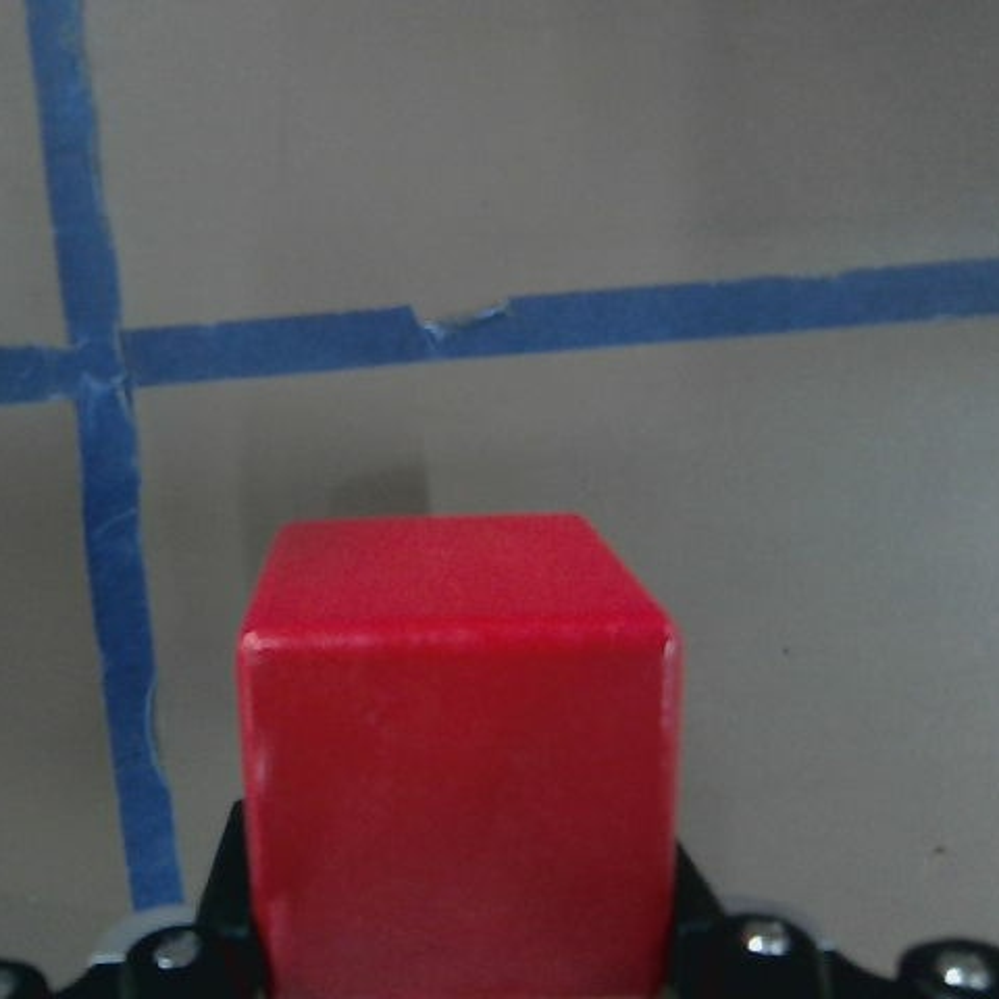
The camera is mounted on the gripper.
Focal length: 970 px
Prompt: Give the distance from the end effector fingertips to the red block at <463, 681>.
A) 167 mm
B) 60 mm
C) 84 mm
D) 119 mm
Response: B

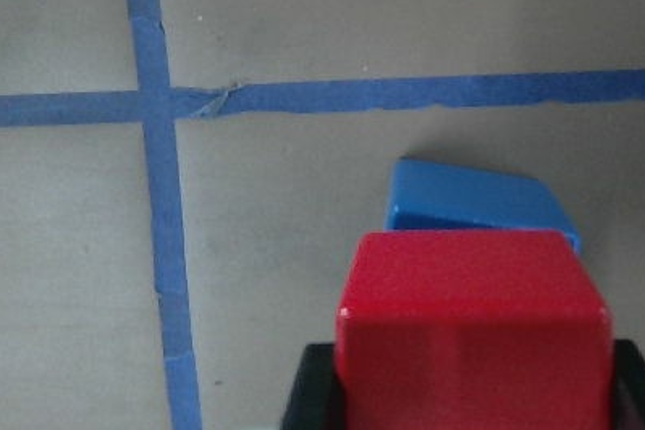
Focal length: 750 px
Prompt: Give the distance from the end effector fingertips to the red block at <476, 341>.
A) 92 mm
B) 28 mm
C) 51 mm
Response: B

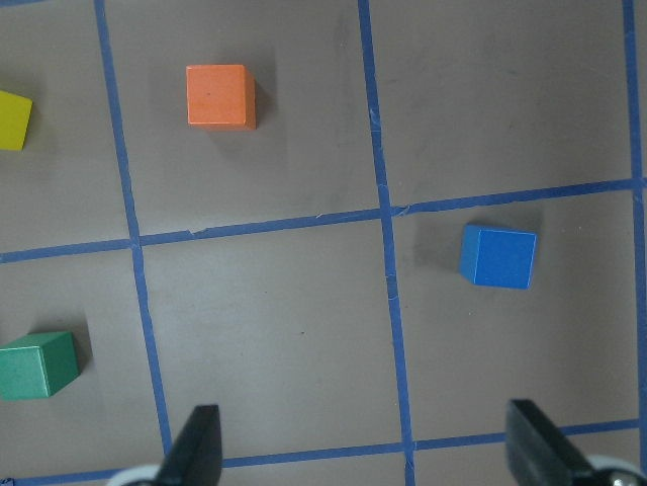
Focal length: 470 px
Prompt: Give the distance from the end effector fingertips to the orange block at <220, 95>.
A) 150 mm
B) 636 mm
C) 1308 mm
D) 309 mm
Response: D

